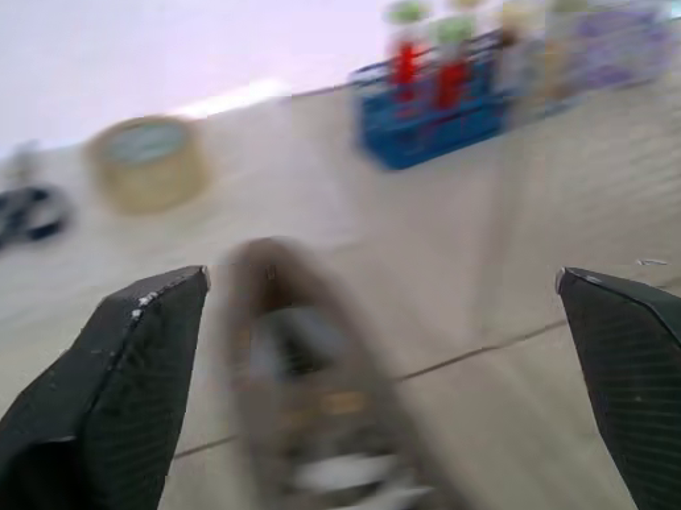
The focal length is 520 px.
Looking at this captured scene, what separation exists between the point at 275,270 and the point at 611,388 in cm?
18.2

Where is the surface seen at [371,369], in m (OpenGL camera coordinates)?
(0.014, -0.051, -0.235)

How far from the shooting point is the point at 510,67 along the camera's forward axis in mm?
470

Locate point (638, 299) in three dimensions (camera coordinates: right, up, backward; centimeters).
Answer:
(4.4, -0.7, -7.7)

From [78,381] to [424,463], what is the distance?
17.3 cm

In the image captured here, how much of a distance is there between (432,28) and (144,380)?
0.447m

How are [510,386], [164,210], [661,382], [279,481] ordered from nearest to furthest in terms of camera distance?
[661,382], [279,481], [510,386], [164,210]

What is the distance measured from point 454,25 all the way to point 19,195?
408 mm

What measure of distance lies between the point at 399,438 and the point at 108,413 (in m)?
0.170

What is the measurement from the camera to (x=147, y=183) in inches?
16.58

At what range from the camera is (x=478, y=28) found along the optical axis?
0.459 meters

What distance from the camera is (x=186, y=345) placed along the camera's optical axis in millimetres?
87

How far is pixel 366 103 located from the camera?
0.487 metres

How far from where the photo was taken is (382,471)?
204mm

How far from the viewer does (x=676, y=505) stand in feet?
0.224

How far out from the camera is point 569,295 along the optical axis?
97 mm

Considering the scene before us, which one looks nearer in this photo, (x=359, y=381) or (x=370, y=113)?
(x=359, y=381)

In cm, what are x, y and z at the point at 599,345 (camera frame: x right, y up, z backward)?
(4.4, -1.5, -8.8)

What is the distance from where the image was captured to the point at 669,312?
7.2 centimetres

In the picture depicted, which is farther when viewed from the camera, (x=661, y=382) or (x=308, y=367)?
(x=308, y=367)

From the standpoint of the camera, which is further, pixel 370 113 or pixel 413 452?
pixel 370 113

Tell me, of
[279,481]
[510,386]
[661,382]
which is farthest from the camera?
[510,386]

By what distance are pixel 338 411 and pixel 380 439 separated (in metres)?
0.021
